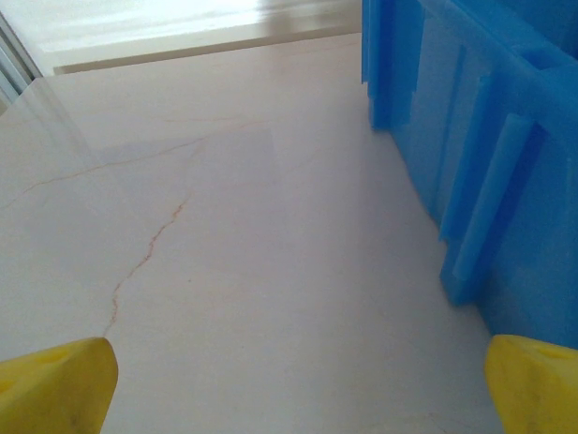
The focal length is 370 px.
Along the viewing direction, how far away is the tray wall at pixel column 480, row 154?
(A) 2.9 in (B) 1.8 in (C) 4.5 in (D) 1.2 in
C
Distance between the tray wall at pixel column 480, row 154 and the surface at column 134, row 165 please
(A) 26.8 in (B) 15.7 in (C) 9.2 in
C
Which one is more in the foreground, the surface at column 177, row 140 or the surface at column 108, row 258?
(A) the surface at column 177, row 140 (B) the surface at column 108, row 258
B
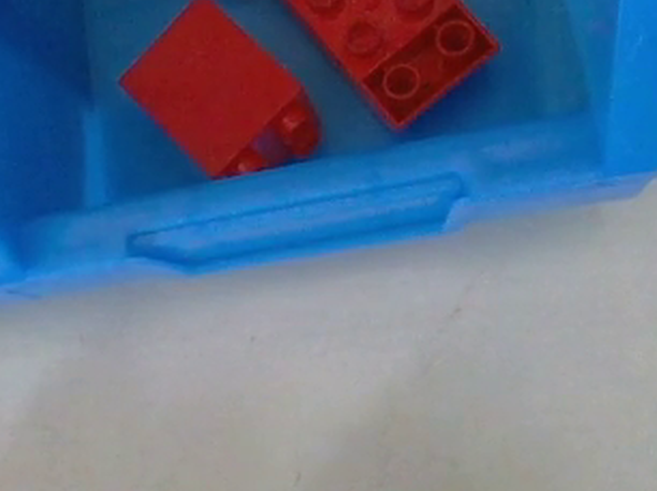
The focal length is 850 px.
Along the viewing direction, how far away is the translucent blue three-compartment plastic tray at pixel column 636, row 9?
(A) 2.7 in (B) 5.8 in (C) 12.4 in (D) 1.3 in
B
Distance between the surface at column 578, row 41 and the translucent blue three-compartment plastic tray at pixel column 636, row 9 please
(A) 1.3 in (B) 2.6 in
A
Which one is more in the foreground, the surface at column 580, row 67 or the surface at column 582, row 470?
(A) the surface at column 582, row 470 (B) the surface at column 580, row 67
B
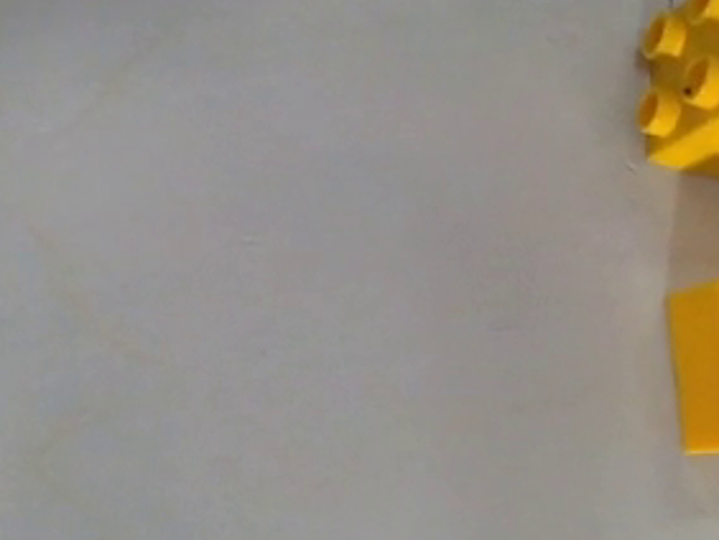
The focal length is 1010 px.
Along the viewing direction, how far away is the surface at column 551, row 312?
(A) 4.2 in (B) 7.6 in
B
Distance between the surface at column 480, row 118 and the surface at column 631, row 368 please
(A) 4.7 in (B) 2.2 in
B
